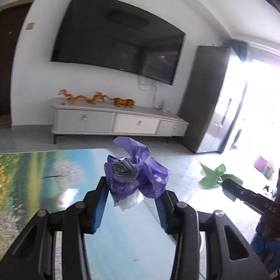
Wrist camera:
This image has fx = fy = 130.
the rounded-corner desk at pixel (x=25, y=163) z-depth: 291mm.
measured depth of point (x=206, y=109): 1691mm.
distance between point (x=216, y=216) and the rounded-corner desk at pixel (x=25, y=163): 466mm.
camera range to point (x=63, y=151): 409mm.
